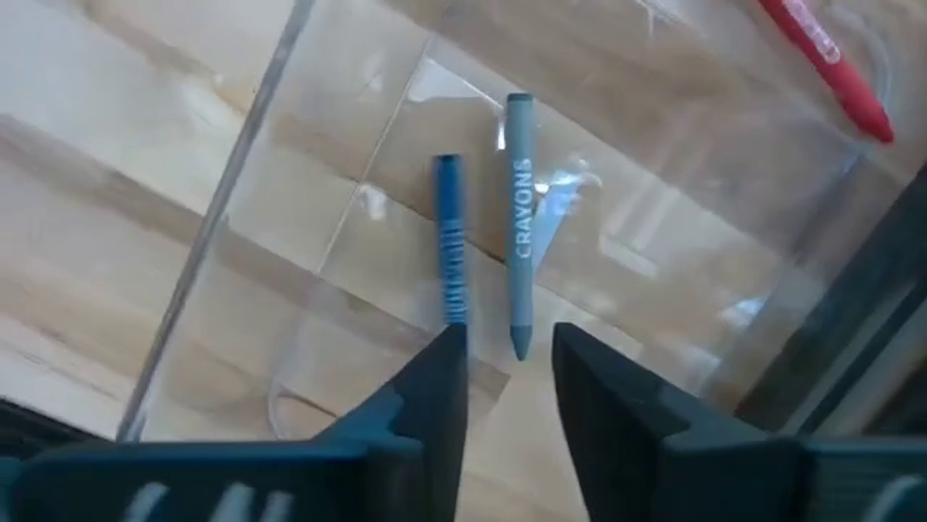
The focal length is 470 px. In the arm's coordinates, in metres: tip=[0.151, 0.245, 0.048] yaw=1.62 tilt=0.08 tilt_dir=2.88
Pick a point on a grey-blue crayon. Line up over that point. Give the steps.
Grey-blue crayon: pixel (517, 218)
Going straight down, the gripper lands at: (498, 267)
Gap right in the picture: about 0.006 m
Gap up in the picture: about 0.019 m
Picture right, in the arm's axes = (cos(yaw), sin(yaw)) = (cos(1.62), sin(1.62)) = (-0.049, 0.999)
Picture up, in the arm's axes = (-sin(yaw), cos(yaw)) = (-0.999, -0.049)
Move = gap right * picture right + gap up * picture up = 0.006 * (-0.049, 0.999) + 0.019 * (-0.999, -0.049) = (-0.019, 0.005) m
Goal = tip + move = (0.151, 0.245) + (-0.019, 0.005) = (0.132, 0.250) m
Length of the move = sqrt((-0.019)^2 + 0.005^2) = 0.01965 m
Lined up before the move (within 0.02 m)? 0.01965 < 0.02, so yes
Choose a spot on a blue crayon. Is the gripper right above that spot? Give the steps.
Blue crayon: pixel (452, 238)
Going straight down, the gripper lands at: (498, 267)
Gap right in the picture: about -0.016 m
Gap up in the picture: about 0.012 m
Picture right, in the arm's axes = (cos(yaw), sin(yaw)) = (cos(1.62), sin(1.62)) = (-0.049, 0.999)
Picture up, in the arm's axes = (-sin(yaw), cos(yaw)) = (-0.999, -0.049)
Move = gap right * picture right + gap up * picture up = -0.016 * (-0.049, 0.999) + 0.012 * (-0.999, -0.049) = (-0.011, -0.017) m
Goal = tip + move = (0.151, 0.245) + (-0.011, -0.017) = (0.140, 0.228) m
Length of the move = sqrt((-0.011)^2 + (-0.017)^2) = 0.02025 m
Lined up (within 0.02 m)? 0.02025 >= 0.02, so no
